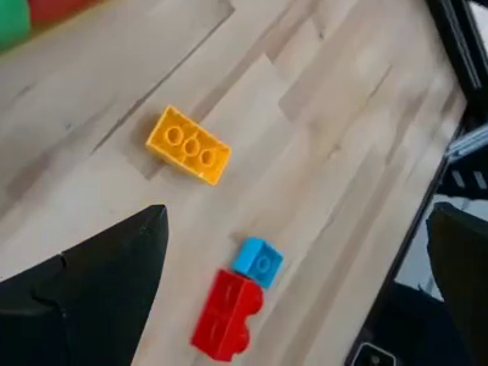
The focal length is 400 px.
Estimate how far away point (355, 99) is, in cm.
44.2
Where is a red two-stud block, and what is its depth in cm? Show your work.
Pixel: (236, 299)
Edge pixels: (203, 308), (245, 324)
Apparent span = sqrt((245 - 203)^2 + (324 - 308)^2) = 45 px
True span ≈ 3.6 cm
Distance = focal length * true span / apparent span = 400 * 3.6 / 45 = 32.0 cm
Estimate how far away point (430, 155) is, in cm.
55.2
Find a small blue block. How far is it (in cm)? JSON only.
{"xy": [258, 262], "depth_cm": 33.0}
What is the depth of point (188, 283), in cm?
31.3
